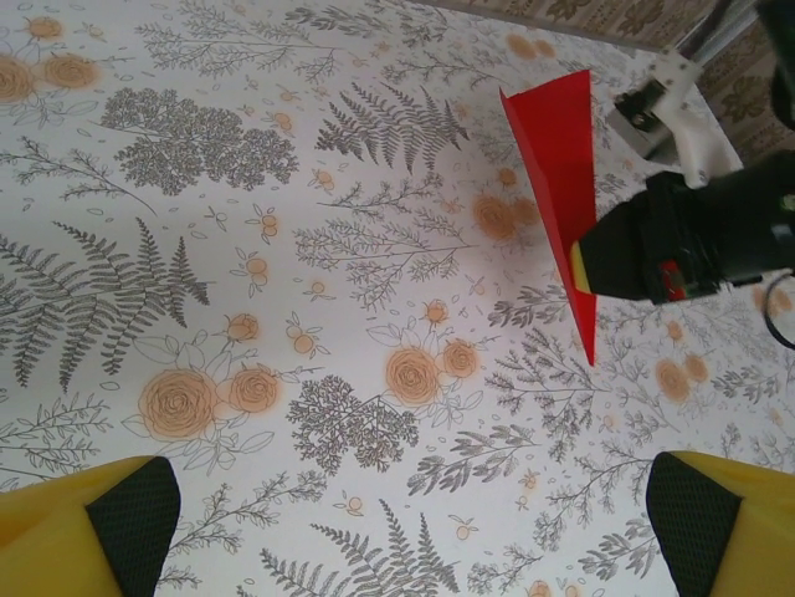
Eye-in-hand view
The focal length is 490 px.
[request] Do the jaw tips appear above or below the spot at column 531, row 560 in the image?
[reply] above
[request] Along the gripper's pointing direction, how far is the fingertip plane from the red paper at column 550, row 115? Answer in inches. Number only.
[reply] 11.4
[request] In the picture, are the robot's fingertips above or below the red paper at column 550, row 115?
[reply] below
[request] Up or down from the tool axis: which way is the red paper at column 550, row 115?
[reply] up
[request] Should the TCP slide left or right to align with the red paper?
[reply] right
